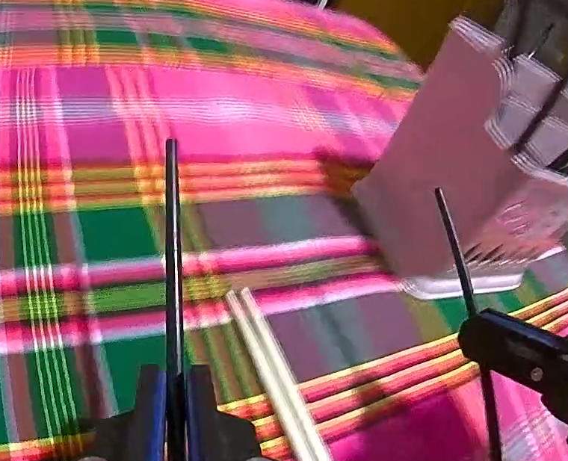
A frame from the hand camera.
Given the surface at [391, 17] and the surface at [406, 146], the farther one from the lens is the surface at [391, 17].
Seen from the camera, of the surface at [374, 388] and the surface at [163, 132] the further one is the surface at [163, 132].
Measured in 3D, the distance from the surface at [163, 132] to the surface at [426, 455] is 24 cm.
Comparing the surface at [218, 46] and the surface at [426, 455], the smaller distance from the camera belongs to the surface at [426, 455].
The scene depth at the surface at [465, 66] is 23 cm.
